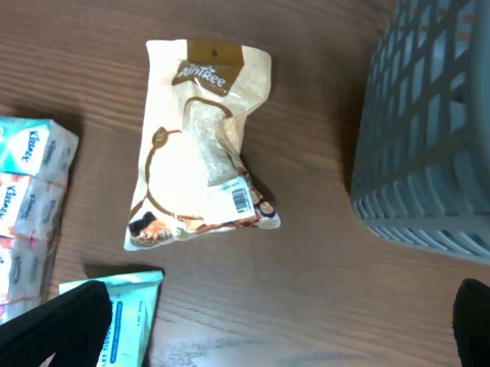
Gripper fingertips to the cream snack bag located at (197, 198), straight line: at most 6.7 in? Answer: Nope.
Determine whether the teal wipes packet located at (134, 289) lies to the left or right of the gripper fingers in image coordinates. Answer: Left.
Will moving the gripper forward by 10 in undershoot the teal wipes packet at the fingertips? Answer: Nope.
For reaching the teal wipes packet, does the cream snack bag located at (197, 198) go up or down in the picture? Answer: Down.
